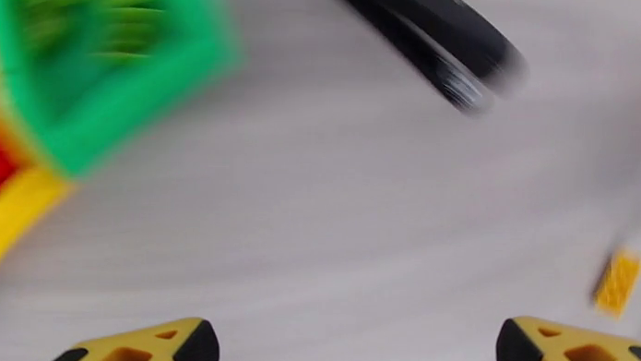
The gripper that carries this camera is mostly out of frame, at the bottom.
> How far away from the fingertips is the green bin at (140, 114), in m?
My estimate: 0.170m.
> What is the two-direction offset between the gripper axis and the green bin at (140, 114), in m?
Go 0.113m to the left and 0.022m up.
